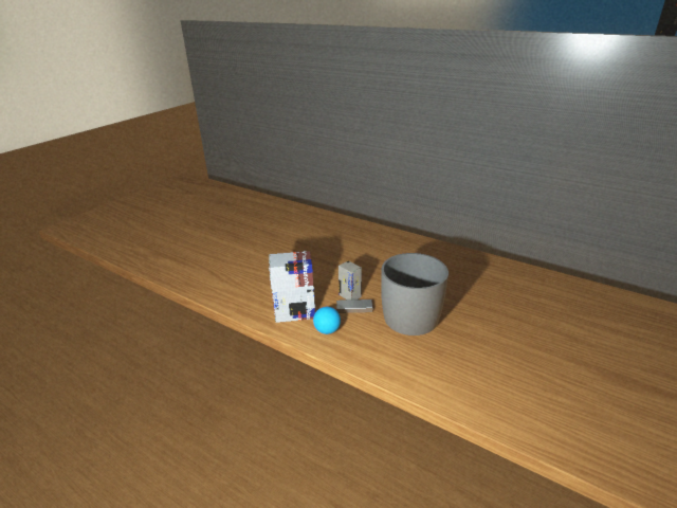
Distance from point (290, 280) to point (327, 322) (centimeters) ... 11.4
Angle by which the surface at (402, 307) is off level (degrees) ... 88
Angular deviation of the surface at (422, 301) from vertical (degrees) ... 1
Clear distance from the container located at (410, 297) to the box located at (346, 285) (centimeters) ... 6.4
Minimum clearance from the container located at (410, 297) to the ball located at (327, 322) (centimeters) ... 9.3
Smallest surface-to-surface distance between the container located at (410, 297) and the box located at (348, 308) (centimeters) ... 2.4
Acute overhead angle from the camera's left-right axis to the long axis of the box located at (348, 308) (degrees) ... 1
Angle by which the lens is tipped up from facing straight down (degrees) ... 59
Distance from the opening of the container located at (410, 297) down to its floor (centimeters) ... 11.7
